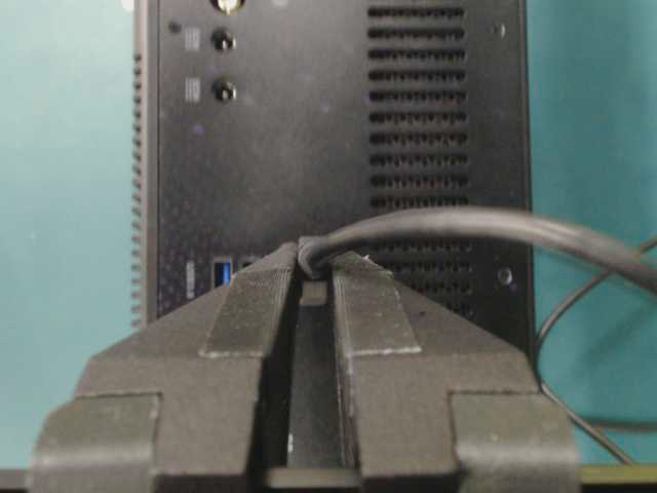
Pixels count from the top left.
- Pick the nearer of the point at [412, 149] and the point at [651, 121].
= point at [412, 149]
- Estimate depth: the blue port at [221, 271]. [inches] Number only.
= 7.5
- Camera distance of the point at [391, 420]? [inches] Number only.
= 3.0
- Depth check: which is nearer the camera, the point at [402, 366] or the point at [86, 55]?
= point at [402, 366]
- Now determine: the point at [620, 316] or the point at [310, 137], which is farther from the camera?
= point at [620, 316]
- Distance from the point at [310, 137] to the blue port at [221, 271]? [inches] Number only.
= 1.8
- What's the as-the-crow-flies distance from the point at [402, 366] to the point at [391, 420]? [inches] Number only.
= 0.4
